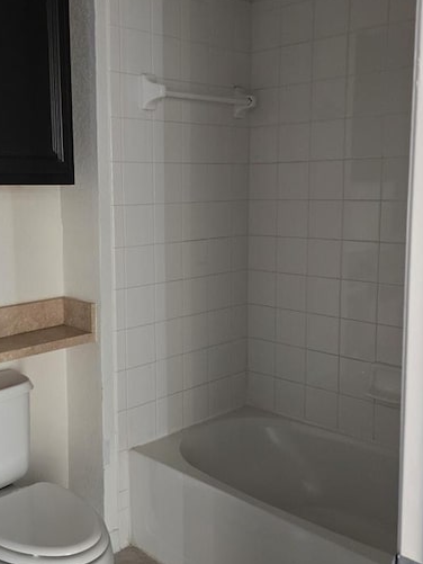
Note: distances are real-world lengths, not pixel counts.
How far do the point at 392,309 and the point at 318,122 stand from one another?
78 centimetres

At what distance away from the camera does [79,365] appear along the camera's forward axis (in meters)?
2.52

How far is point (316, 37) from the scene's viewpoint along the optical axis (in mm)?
2657

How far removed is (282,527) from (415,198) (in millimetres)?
1628

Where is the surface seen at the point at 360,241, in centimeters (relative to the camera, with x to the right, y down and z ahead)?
(56, -15, 262)

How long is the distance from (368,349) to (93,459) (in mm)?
1122

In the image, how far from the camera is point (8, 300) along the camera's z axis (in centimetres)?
239

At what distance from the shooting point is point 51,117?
213 cm

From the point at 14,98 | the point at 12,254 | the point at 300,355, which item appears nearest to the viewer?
the point at 14,98

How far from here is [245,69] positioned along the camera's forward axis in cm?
286

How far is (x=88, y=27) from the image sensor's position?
7.46 feet

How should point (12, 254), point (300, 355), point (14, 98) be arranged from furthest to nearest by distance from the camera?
point (300, 355) → point (12, 254) → point (14, 98)

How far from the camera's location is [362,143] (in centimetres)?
257

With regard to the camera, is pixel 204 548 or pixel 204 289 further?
pixel 204 289

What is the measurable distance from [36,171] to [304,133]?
1.15m

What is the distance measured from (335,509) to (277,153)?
1.44m

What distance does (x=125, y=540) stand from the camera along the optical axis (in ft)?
8.49

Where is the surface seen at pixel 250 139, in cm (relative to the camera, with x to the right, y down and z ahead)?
(17, -62, 293)

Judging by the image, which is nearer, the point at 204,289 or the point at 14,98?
the point at 14,98

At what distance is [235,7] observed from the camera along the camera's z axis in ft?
9.11

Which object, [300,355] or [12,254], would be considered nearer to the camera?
[12,254]

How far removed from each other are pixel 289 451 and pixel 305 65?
1.56 metres

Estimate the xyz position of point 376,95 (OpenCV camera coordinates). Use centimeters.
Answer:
(60, -68, 251)
